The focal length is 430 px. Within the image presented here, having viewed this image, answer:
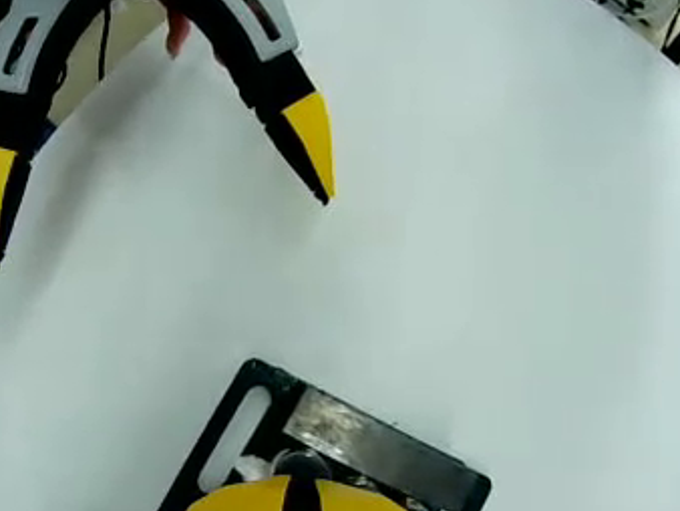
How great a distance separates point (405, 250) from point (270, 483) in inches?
6.00

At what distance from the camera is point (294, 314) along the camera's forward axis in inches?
8.12

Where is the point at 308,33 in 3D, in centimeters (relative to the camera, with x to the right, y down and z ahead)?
(-1.9, -16.1, 27.7)

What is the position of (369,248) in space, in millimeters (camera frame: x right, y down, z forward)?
(15, -4, 224)

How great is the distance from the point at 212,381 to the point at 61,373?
0.268ft

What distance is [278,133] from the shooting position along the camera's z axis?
182 millimetres

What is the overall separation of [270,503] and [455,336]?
0.151 m

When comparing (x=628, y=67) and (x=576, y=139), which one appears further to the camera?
(x=628, y=67)

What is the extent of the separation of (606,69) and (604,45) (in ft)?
0.158

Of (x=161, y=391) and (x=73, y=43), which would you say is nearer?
(x=73, y=43)

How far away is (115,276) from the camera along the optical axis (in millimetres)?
199

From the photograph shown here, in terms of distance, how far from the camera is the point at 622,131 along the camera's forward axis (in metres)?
0.298

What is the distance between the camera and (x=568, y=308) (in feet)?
0.755

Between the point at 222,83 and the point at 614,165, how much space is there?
0.965 feet

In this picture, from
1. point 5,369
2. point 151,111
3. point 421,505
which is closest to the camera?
point 421,505

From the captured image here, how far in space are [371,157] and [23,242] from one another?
0.211m

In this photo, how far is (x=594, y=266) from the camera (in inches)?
9.60

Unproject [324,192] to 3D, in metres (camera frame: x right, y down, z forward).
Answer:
(-0.007, -0.029, 0.192)

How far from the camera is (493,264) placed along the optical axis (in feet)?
0.762

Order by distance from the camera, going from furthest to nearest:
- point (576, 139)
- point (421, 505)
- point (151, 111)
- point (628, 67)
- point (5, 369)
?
point (628, 67)
point (576, 139)
point (151, 111)
point (5, 369)
point (421, 505)

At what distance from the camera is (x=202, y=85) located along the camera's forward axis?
249 millimetres

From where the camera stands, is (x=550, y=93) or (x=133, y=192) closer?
(x=133, y=192)

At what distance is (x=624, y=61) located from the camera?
13.52 inches
